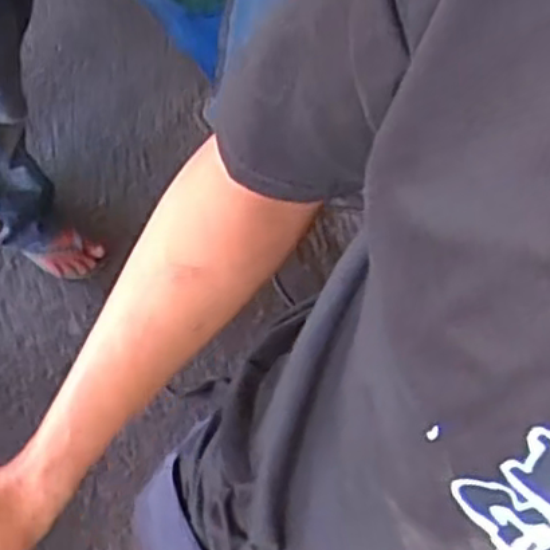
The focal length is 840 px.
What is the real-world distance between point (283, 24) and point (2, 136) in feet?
3.832

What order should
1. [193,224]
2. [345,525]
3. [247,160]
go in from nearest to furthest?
[247,160]
[345,525]
[193,224]

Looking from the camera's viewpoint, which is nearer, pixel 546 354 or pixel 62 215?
pixel 546 354

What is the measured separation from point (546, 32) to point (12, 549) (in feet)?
1.281

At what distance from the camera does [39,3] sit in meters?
2.037

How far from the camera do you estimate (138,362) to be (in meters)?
0.484

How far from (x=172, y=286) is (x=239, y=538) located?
0.611ft

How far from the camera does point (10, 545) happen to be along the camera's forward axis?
18.02 inches

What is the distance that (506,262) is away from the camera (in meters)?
0.246

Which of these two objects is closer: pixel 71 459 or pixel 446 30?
pixel 446 30

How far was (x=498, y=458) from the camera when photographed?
0.963 feet

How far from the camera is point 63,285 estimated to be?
1753 millimetres

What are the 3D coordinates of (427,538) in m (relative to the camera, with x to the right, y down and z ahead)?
(0.066, 0.115, 0.373)

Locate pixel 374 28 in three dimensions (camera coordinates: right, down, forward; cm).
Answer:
(2.8, -7.0, 24.6)

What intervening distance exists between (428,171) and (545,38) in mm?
52

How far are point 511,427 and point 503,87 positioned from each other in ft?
0.371

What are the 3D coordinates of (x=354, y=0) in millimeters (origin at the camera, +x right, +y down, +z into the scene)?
(22, -79, 250)

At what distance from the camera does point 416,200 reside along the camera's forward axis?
0.261 metres

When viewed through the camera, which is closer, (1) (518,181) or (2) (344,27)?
(1) (518,181)

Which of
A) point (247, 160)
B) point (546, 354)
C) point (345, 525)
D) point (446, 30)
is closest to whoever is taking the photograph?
point (446, 30)

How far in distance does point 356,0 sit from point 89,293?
1.596 meters

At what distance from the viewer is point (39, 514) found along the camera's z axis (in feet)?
1.560

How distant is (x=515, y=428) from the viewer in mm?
277
